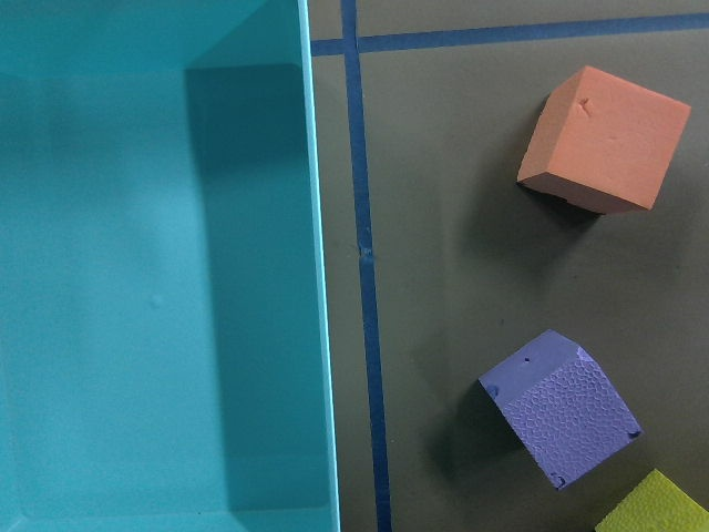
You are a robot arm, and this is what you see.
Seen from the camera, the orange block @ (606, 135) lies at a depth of two hundred eighty-one millimetres.
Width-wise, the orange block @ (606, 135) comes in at seventy-nine millimetres.
